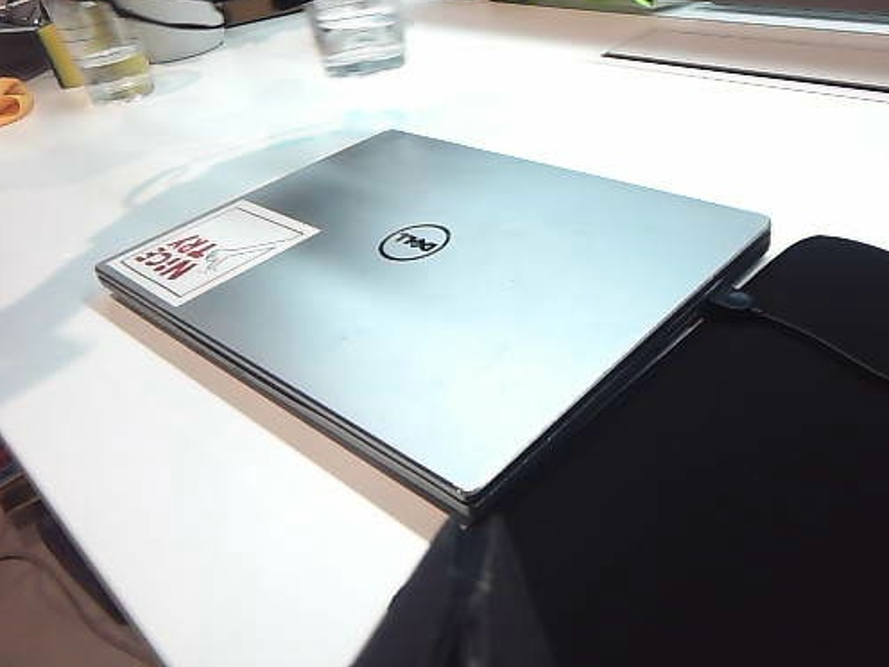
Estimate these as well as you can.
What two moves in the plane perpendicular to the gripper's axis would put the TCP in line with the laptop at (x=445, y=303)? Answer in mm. Left: 49 millimetres, then down: 154 millimetres
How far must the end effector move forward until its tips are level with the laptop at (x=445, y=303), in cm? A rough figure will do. Approximately 26 centimetres
